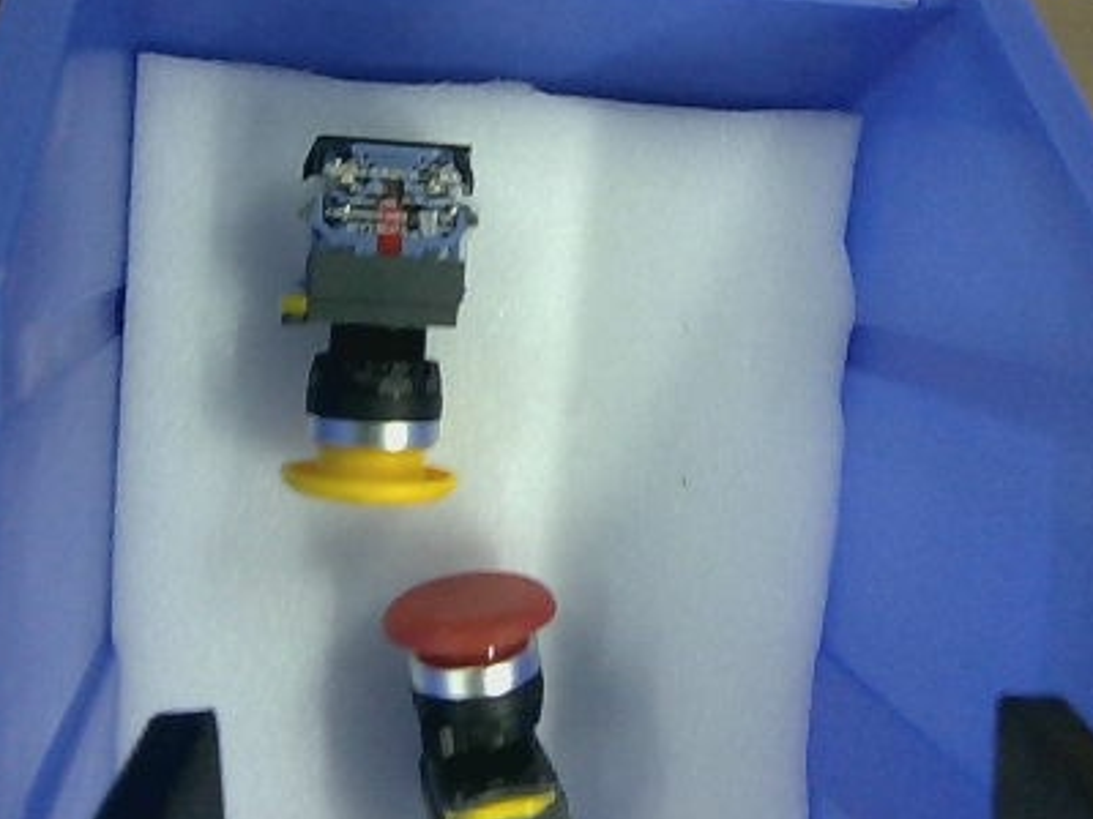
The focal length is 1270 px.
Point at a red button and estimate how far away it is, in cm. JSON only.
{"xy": [460, 621], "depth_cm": 27.6}
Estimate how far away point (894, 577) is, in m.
0.288
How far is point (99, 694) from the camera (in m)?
0.270
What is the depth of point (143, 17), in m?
0.270
